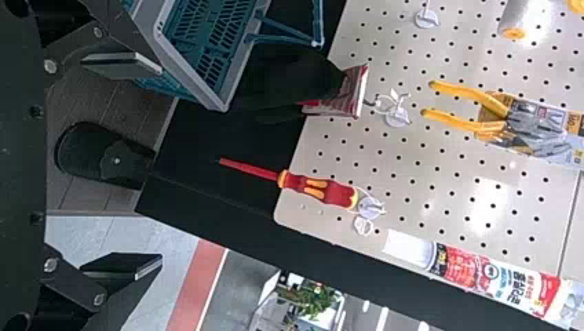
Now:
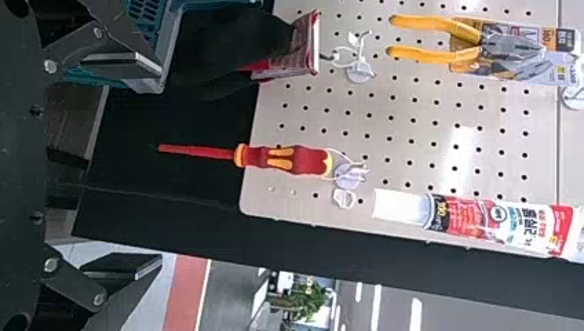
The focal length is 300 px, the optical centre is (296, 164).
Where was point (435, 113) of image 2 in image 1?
[459, 166]
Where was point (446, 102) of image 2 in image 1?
[471, 158]
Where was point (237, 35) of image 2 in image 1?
[296, 74]
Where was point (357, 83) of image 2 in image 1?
[393, 127]
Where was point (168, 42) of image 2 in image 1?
[238, 69]
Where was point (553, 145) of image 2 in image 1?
[566, 215]
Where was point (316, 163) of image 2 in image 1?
[343, 197]
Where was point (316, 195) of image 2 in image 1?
[339, 218]
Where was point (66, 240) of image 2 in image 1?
[129, 214]
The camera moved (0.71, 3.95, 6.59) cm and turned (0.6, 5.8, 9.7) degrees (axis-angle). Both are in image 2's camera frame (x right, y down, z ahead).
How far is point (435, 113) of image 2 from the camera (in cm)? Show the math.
Same point in image 1: (459, 166)
Lens distortion: small
Corrected for the turn = (459, 166) rotated by (-0.6, -5.8, -9.7) degrees = (420, 145)
Disparity in y = 145 - 113 = 32 px
Pixels from centre = 145 - 164 = -19 px
Depth = (focal length * move down - pixels from centre * move ahead) / disparity = (300 * 3.95 - (-19) * 6.59) / 32 = (1185 - (-125.21)) / 32 = 1310.21 / 32 = 40.9 cm
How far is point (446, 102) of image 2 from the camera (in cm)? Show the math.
Same point in image 1: (471, 158)
Lens distortion: small
Corrected for the turn = (471, 158) rotated by (-0.6, -5.8, -9.7) degrees = (429, 136)
Disparity in y = 136 - 102 = 34 px
Pixels from centre = 136 - 164 = -28 px
Depth = (focal length * move down - pixels from centre * move ahead) / disparity = (300 * 3.95 - (-28) * 6.59) / 34 = (1185 - (-184.52)) / 34 = 1369.52 / 34 = 40.3 cm
